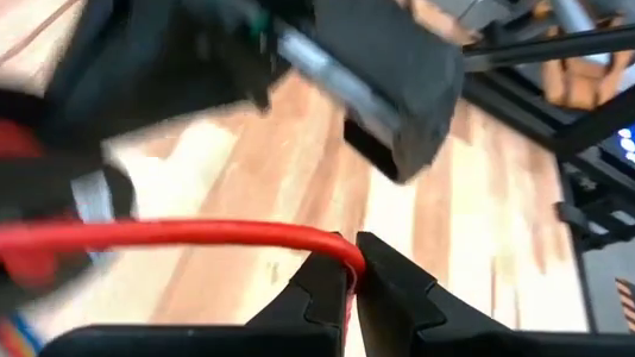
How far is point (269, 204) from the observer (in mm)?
305

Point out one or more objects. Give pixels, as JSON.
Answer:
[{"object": "red cord", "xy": [158, 233]}]

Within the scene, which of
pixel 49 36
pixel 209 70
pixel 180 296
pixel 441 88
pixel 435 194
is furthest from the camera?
pixel 435 194

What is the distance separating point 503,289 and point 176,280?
308mm

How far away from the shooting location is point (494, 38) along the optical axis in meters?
0.582

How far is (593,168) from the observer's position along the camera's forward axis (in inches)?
22.17

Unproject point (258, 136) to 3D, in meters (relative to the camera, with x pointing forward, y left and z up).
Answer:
(0.332, 0.051, 0.036)

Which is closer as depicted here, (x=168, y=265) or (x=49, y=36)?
(x=168, y=265)

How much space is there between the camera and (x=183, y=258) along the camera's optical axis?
0.831 feet

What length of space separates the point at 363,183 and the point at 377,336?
0.288 m

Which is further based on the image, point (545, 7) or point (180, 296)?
point (545, 7)

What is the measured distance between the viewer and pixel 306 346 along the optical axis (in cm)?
3.4

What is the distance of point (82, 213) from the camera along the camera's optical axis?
107 millimetres

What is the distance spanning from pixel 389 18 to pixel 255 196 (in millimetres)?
235

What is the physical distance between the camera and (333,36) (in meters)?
0.082

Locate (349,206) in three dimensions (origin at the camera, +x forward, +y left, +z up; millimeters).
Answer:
(341, -27, -25)

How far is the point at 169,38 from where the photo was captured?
4.26 inches

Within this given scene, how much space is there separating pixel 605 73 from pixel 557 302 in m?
1.158
